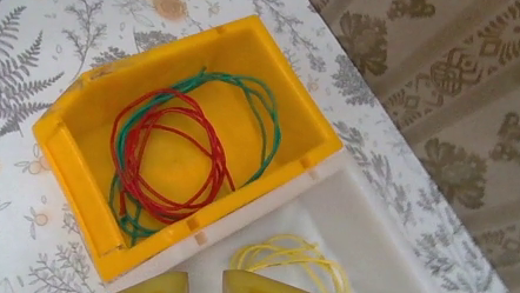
Query: Planning a pinch grasp: is the yellow bin narrower than the 20 centimetres finger gap? Return JSON.
Result: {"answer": true}
Query: From the image, estimate how long the yellow bin really is. Use cm. Return JSON.
Result: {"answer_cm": 18.0}
Query: Distance of the yellow bin from the lens, in cm? Return JSON.
Result: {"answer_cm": 33.7}
